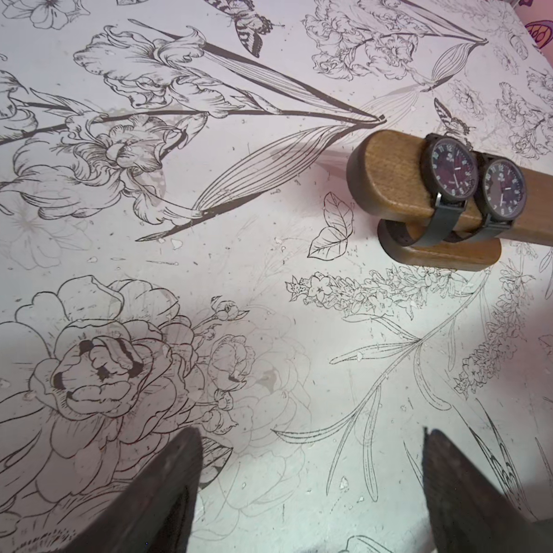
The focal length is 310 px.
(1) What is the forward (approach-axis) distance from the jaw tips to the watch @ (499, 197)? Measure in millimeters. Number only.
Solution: 144
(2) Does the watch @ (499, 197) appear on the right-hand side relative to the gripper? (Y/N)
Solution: Y
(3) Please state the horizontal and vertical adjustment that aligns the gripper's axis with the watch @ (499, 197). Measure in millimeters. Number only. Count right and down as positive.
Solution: [124, -36]
